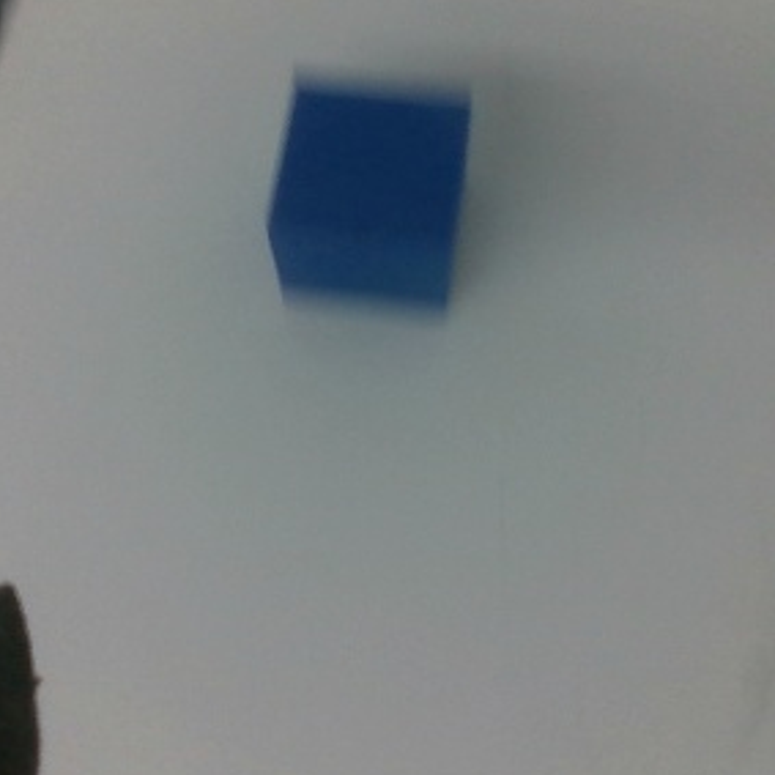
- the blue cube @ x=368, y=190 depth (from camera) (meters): 0.322
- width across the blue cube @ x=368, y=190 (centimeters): 4.7
